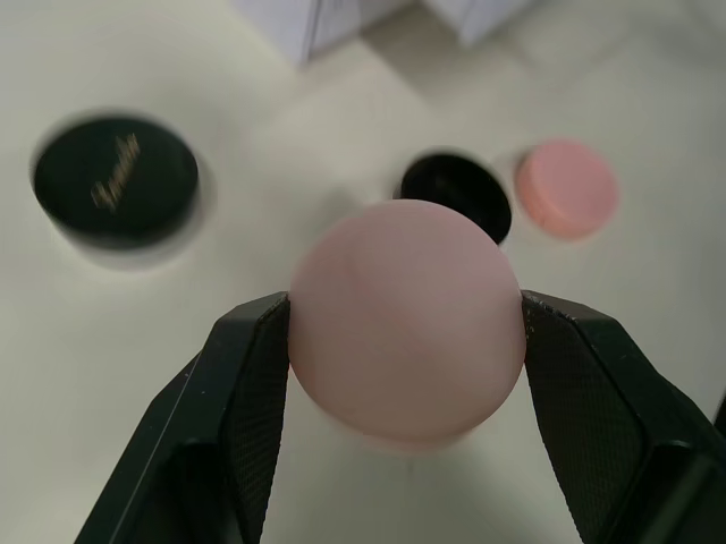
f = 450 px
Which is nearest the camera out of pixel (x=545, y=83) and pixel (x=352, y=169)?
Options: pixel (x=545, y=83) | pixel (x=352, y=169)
pixel (x=352, y=169)
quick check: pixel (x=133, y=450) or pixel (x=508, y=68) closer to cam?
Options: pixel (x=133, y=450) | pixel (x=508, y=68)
pixel (x=133, y=450)
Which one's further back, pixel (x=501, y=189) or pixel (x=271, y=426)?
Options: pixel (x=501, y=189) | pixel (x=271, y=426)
pixel (x=501, y=189)
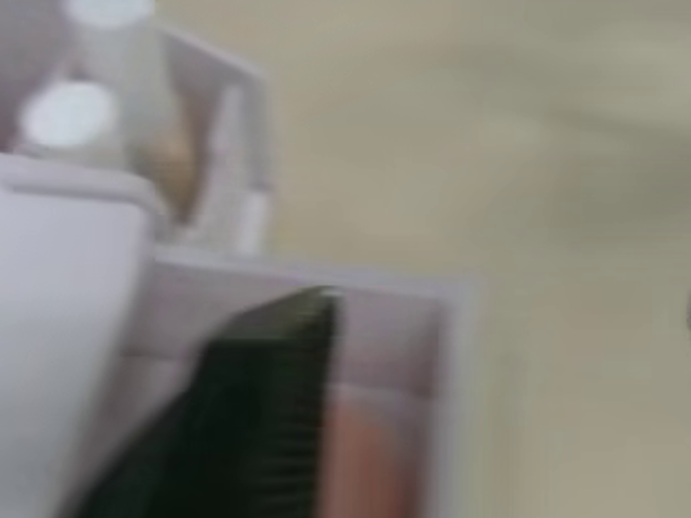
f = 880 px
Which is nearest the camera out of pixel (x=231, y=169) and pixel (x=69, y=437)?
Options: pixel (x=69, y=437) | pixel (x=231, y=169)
pixel (x=69, y=437)
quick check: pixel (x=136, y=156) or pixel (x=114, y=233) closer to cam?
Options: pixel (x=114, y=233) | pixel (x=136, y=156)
pixel (x=114, y=233)
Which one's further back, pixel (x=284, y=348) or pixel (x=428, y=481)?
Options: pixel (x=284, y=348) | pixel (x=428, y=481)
pixel (x=428, y=481)
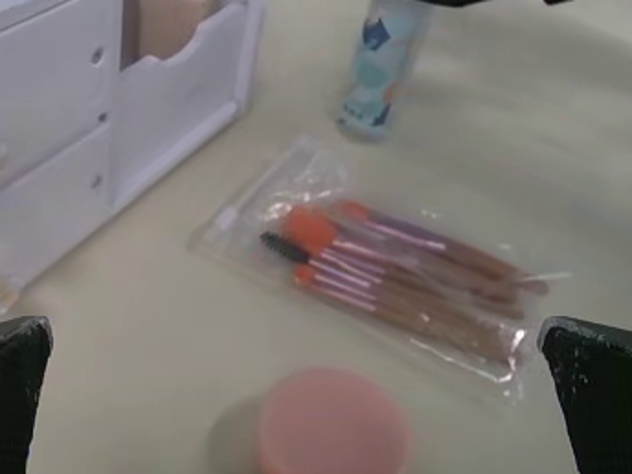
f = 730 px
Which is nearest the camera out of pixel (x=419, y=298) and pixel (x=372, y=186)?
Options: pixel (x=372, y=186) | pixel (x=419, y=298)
pixel (x=419, y=298)
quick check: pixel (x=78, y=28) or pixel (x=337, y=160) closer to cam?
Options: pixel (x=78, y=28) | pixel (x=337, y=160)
pixel (x=78, y=28)
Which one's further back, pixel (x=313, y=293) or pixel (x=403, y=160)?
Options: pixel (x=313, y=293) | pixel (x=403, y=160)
pixel (x=403, y=160)
